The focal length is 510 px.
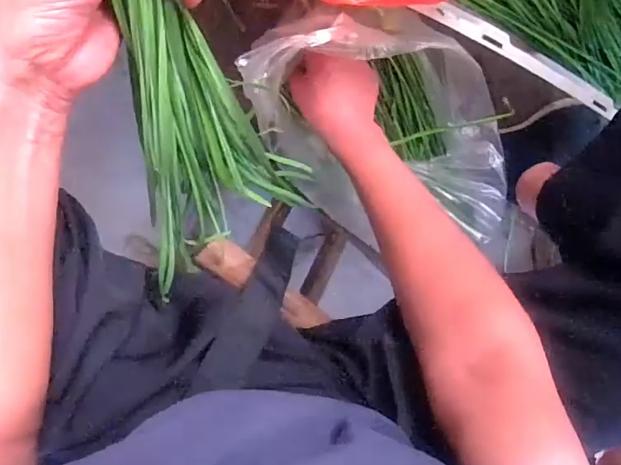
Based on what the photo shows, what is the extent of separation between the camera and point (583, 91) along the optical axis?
1.621 ft

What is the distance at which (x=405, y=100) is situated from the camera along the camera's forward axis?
0.560 metres

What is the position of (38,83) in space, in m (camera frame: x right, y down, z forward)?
(-0.119, -0.067, 0.195)

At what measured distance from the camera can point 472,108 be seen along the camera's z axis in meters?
0.535

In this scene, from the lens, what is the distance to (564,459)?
0.233m

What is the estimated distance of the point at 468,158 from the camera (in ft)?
1.816

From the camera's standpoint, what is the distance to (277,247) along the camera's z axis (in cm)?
43.7

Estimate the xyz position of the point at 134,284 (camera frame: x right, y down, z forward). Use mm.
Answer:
(-123, 37, 340)

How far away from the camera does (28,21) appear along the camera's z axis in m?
0.170

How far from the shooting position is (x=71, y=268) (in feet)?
0.970

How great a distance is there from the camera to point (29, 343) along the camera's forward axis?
0.246 m
